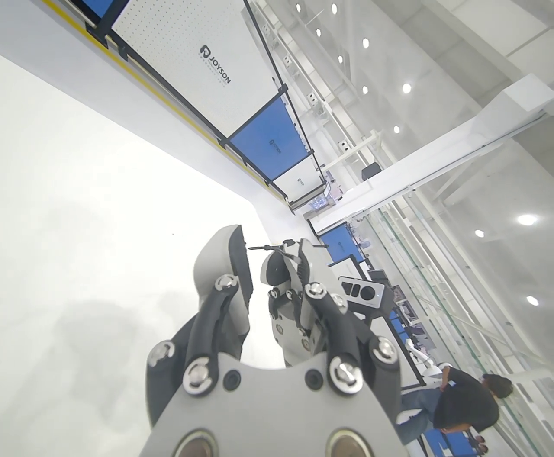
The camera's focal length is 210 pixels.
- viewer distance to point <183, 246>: 0.349 m
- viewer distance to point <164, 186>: 0.371 m
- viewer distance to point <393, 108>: 3.782 m
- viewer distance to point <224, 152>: 2.295 m
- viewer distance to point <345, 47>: 3.989 m
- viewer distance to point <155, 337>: 0.238 m
